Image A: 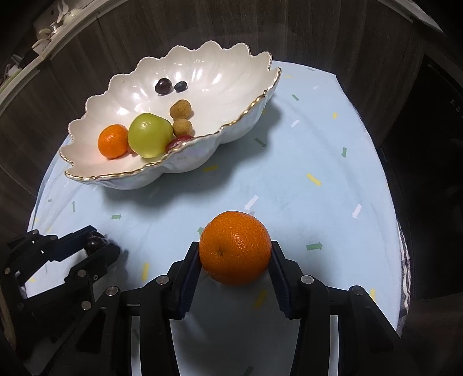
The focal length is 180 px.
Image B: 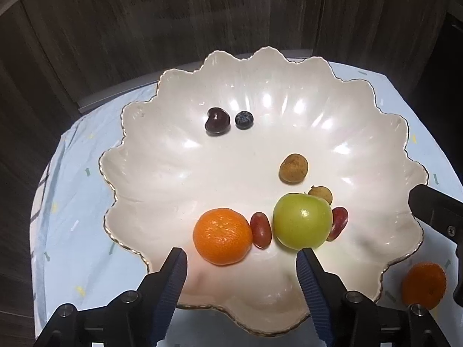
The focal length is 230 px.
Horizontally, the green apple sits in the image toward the right.
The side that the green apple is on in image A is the left.
